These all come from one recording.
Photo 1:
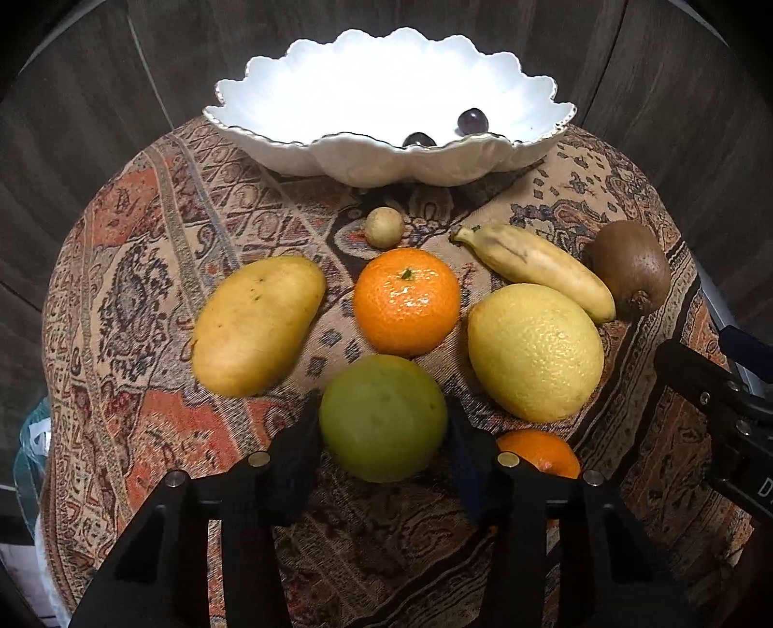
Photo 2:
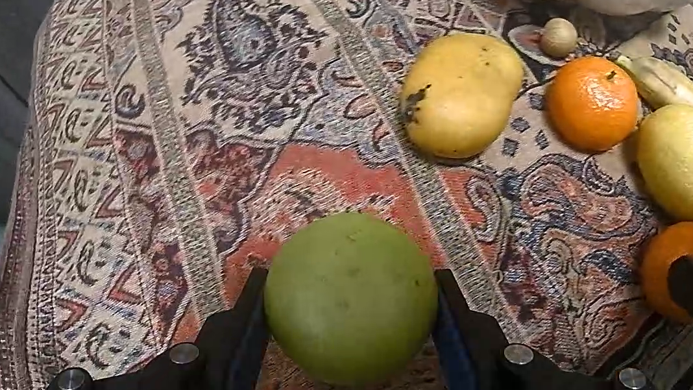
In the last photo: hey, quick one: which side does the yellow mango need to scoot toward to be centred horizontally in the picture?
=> Left.
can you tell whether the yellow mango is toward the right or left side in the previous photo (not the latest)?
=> Left.
